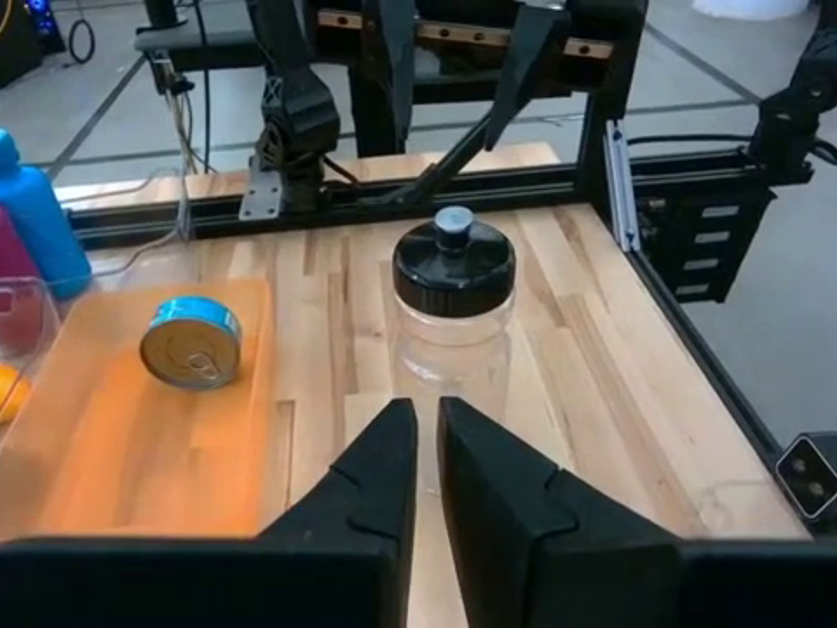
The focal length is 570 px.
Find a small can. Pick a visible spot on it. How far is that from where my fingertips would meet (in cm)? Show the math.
Where the fingertips would meet: pixel (428, 418), depth ≈ 11.0 cm
Small can: pixel (190, 339), depth ≈ 48.5 cm
Forward = object depth − fingertip depth = 48.5 − 11.0 = 37.5 cm
Right of the fingertips ≈ -16.9 cm
Down from the fingertips ≈ -0.2 cm
Total distance = √(forward² + right² + down²) = √(37.5² + (-16.9)² + (-0.2)²) = 41.1 cm
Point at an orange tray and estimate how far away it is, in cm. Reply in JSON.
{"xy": [129, 459], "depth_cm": 46.9}
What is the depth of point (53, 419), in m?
0.466
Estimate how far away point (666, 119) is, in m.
2.823
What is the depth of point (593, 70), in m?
0.327
